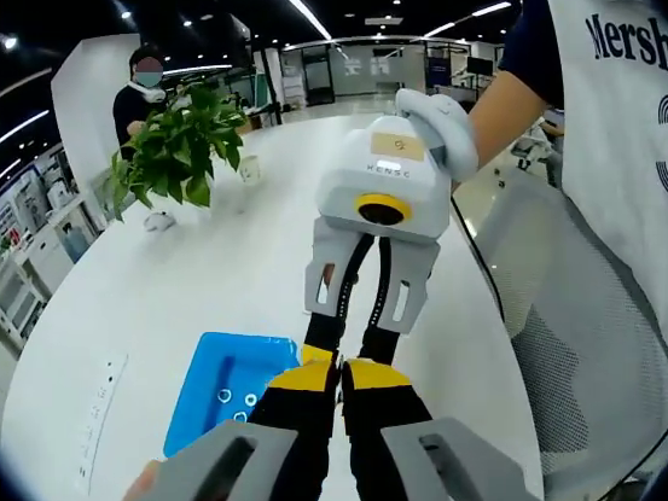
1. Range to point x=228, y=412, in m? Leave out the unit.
0.233
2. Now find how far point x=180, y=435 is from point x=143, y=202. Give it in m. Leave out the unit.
0.539
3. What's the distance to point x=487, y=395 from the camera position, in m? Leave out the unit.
0.210
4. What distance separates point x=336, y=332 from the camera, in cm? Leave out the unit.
15.7
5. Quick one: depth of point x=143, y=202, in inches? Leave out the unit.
19.3
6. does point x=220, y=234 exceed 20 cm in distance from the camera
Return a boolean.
true
